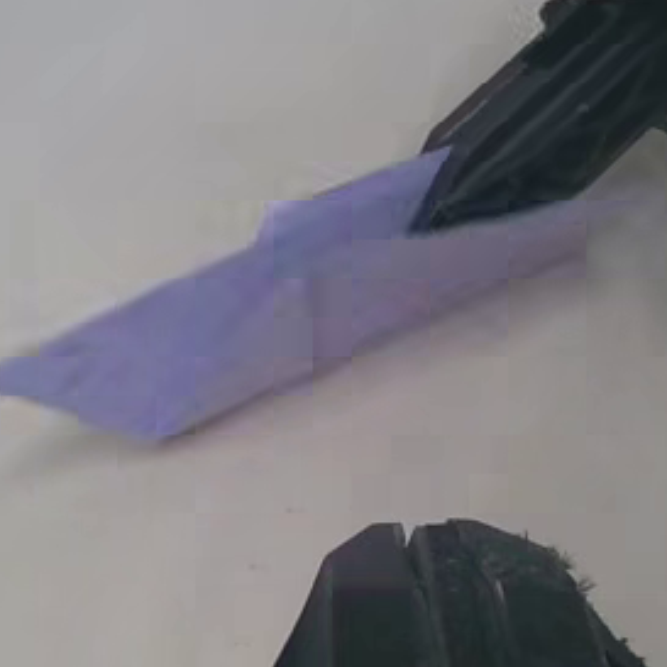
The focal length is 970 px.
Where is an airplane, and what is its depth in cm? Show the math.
Pixel: (277, 328)
Endpoints: (261, 226), (328, 367)
Span in pixels = √((328 - 261)² + (367 - 226)²) = 156 px
Real span ≈ 3.6 cm
Distance = focal length · real span / span in pixels = 970 · 3.6 / 156 = 22.4 cm
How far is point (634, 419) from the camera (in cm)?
20.0
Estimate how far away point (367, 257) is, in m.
0.21
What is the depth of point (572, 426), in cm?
20.2
